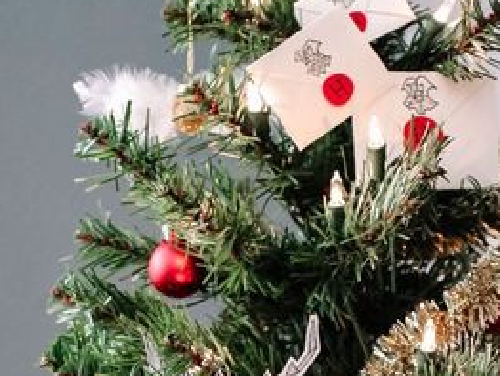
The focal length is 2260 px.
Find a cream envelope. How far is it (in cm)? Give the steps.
Location: (443, 115)
Edges: (357, 111), (497, 138)
Size in pixels = sqrt((497 - 357)^2 + (138 - 111)^2) = 143 px
True size ≈ 10.2 cm
Depth = focal length * true size / size in pixels = 2260 * 10.2 / 143 = 161.2 cm
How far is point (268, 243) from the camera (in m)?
1.587
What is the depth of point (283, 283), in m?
1.594
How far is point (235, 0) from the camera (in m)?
1.631
